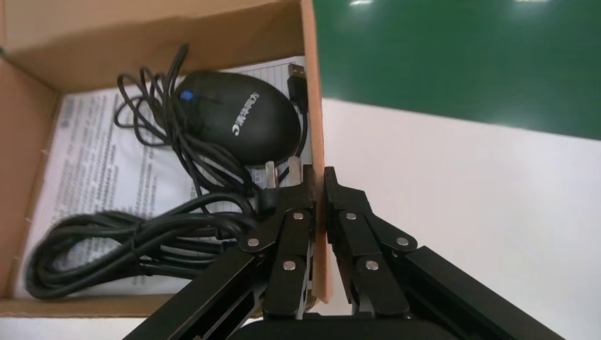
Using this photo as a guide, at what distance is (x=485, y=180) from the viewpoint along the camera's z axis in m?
0.351

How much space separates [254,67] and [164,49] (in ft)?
0.222

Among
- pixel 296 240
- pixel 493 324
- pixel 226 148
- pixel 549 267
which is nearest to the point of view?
pixel 493 324

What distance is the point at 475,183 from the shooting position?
35.3 cm

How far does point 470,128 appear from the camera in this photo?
373 millimetres

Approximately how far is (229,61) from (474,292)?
0.750 feet

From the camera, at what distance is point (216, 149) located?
7.81 inches

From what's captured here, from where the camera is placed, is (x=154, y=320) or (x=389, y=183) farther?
(x=389, y=183)

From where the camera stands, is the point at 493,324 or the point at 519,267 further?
the point at 519,267

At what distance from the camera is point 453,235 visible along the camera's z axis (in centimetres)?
34.5

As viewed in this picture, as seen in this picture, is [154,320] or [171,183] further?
[171,183]

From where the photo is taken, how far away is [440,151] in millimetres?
376

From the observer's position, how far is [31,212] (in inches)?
9.75

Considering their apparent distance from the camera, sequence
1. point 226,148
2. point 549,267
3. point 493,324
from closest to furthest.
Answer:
point 493,324
point 226,148
point 549,267

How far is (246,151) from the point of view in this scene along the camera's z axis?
19.7 cm

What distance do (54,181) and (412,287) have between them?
0.289m

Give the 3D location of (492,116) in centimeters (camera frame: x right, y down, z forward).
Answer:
(22.7, -6.8, 36.6)

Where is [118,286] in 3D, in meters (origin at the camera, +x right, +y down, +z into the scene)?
(-0.127, 0.078, 0.211)

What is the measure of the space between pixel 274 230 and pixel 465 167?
32.6cm

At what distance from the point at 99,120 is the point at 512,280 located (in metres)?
0.424

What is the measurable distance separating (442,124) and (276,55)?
246 mm

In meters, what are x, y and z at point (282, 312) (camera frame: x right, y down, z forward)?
(-0.005, 0.033, 0.073)

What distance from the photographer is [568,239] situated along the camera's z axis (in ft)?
1.020
